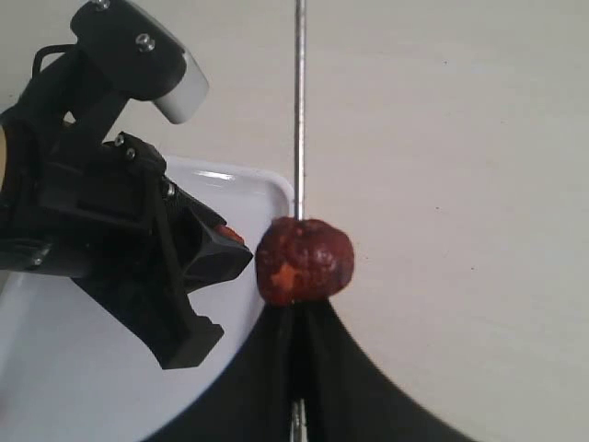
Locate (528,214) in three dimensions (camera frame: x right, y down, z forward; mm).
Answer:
(135, 6, 262)

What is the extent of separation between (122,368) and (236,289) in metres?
0.085

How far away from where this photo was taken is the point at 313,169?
0.991ft

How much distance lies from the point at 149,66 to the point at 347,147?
17.5 centimetres

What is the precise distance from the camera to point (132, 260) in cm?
17.9

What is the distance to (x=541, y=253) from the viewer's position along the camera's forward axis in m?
0.253

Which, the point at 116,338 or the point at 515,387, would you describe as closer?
the point at 515,387

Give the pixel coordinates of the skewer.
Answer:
(298,110)

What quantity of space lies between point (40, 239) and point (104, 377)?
0.537 ft

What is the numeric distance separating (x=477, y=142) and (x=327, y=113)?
99 millimetres

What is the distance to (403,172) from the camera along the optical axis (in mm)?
287

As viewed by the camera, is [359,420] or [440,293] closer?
[359,420]

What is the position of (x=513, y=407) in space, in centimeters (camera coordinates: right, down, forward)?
(11.2, 10.3, 23.2)

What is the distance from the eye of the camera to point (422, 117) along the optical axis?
297mm

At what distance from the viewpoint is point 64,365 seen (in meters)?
0.293

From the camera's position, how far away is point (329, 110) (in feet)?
1.033

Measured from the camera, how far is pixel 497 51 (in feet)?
0.986

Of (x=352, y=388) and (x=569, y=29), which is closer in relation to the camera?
(x=352, y=388)
